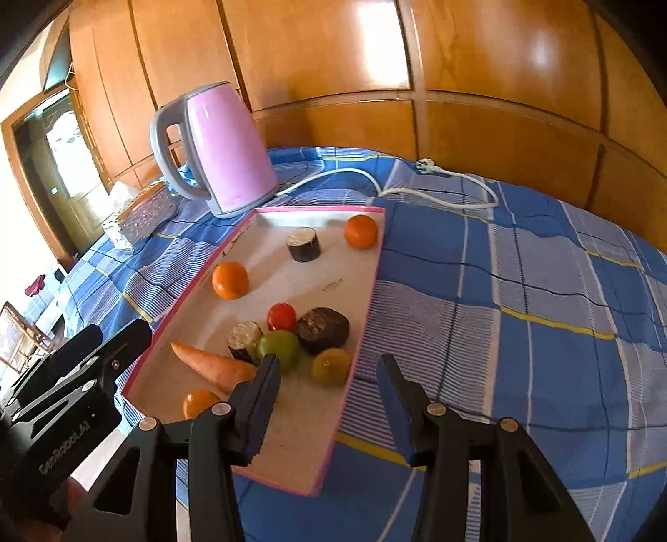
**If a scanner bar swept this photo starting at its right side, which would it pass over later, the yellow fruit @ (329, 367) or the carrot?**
the carrot

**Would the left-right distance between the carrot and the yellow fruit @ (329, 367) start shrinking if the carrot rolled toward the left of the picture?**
no

